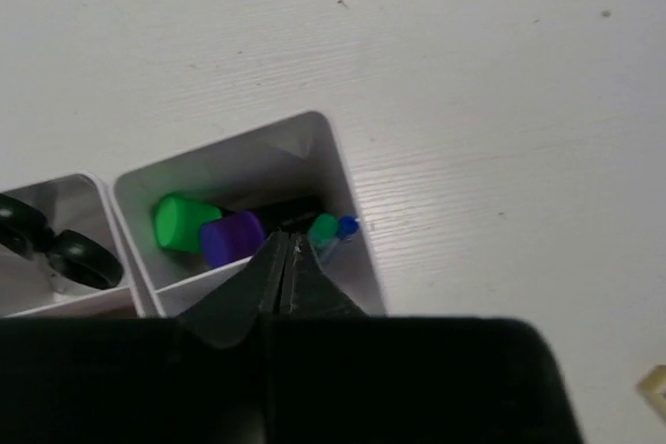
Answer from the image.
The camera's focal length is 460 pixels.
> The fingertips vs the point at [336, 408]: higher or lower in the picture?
higher
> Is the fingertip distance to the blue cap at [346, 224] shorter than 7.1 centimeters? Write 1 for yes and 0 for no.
1
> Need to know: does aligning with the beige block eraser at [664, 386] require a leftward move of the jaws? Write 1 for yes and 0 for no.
0
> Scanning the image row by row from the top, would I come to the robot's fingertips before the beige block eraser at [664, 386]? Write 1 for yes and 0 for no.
1
